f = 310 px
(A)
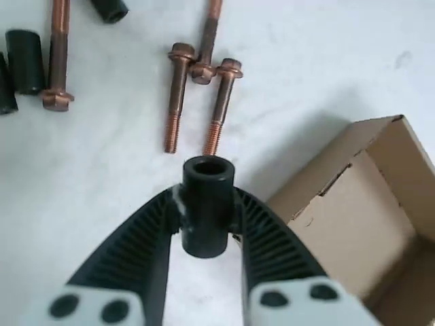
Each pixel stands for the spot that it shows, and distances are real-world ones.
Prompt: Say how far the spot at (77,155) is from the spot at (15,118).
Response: 4.2 cm.

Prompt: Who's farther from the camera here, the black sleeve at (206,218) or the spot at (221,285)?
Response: The spot at (221,285).

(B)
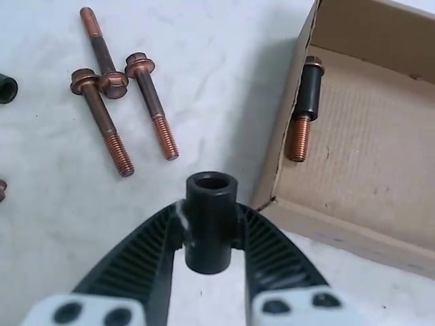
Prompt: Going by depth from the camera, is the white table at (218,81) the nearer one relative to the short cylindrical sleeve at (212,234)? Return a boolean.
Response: False

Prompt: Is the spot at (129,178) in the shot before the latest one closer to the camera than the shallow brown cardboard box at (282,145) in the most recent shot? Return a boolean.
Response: False

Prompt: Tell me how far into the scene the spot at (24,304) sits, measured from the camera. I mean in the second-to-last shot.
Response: 18.8 cm.

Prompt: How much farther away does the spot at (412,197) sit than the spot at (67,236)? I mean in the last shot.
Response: 3.0 cm.

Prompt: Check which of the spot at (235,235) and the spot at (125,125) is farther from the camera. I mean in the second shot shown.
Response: The spot at (125,125).

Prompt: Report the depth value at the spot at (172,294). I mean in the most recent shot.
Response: 17.7 cm.

